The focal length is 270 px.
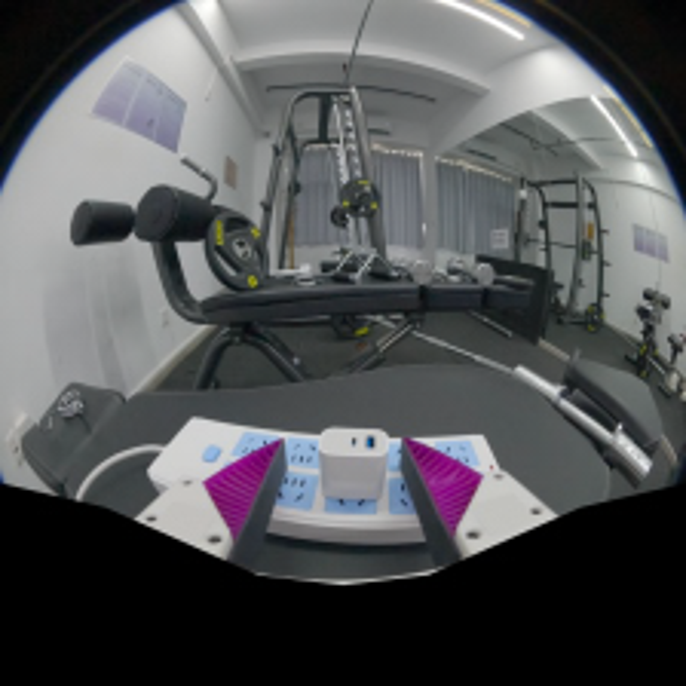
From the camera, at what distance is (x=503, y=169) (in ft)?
12.299

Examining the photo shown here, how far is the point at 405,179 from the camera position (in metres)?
4.002

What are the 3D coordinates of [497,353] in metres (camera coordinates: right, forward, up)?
(1.185, 1.817, -0.090)

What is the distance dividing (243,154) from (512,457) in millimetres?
3707

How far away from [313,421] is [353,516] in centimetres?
15.0

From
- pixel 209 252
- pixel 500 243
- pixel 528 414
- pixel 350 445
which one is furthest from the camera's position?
pixel 500 243

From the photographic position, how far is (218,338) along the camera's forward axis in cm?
86.5

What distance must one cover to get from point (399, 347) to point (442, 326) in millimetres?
756

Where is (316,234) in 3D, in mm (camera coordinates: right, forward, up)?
(-440, 4216, 1798)

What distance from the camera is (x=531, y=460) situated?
0.680 ft

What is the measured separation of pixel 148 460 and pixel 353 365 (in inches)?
30.50

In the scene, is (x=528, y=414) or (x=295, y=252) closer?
(x=528, y=414)

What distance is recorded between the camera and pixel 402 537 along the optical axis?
0.145m

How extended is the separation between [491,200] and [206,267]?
5.107 meters

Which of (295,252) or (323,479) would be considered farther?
(295,252)

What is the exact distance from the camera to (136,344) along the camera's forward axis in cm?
108.3

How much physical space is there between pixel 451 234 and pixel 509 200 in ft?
5.759

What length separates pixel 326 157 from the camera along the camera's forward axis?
12.169 ft

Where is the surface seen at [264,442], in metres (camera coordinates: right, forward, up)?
(-0.071, 0.224, -0.091)

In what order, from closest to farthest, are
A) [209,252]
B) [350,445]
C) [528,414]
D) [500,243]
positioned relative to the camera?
[350,445] < [528,414] < [209,252] < [500,243]

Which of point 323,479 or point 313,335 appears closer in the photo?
point 323,479

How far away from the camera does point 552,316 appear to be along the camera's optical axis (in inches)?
117.00

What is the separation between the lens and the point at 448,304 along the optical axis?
2.651ft
